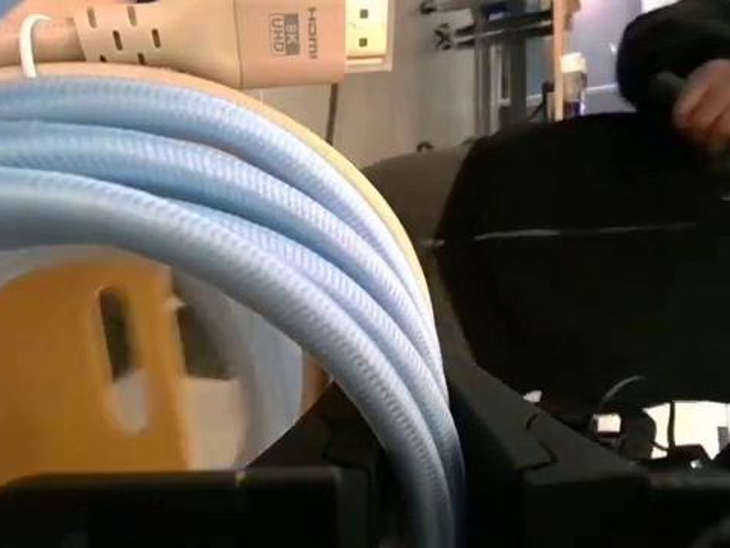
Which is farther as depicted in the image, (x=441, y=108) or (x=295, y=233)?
(x=441, y=108)

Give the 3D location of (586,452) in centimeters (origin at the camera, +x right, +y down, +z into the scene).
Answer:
(2.8, 2.3, 6.3)

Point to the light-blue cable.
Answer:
(219,198)

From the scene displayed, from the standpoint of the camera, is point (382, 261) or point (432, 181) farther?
point (432, 181)

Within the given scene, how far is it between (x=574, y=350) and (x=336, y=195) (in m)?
0.580

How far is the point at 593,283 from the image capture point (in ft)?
1.918

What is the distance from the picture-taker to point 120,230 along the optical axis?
6.5 centimetres

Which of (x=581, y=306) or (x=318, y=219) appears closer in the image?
(x=318, y=219)

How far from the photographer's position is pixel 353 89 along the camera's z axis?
2703mm

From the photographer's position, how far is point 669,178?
0.567m

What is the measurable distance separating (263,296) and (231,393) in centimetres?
9.1

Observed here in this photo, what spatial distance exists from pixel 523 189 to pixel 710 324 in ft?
0.849

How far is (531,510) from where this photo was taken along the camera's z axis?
0.186 feet

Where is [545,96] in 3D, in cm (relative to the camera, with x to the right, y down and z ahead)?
(153.8, -151.4, 421.6)

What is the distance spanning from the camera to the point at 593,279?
585 mm

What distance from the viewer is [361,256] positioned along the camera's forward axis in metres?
0.077

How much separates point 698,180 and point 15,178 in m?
0.657

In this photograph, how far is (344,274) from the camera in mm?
74
